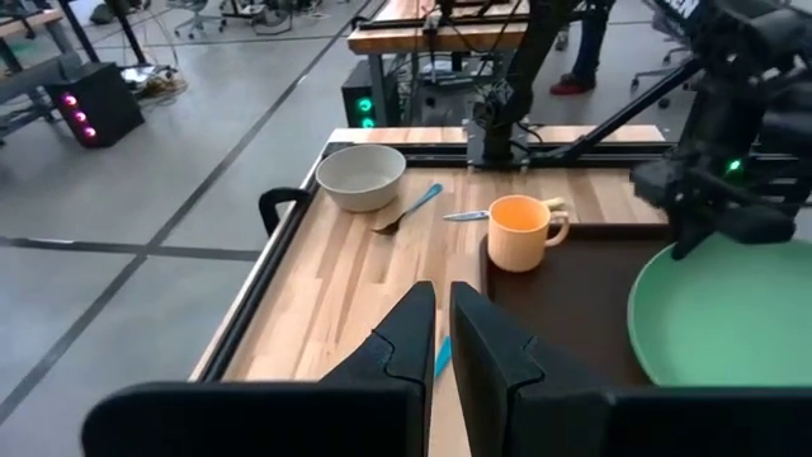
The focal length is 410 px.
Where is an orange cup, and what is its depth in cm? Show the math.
Pixel: (523, 216)
Edge pixels: (525, 270), (531, 197)
Size in the image = sqrt((531 - 525)**2 + (270 - 197)**2) = 73 px
Actual size ~ 11.1 cm
Depth = focal length * actual size / size in the image = 410 * 11.1 / 73 = 62.3 cm
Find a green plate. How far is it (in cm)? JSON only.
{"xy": [720, 304], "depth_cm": 50.6}
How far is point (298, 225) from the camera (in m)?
0.767
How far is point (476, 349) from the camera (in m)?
0.085
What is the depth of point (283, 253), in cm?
71.2
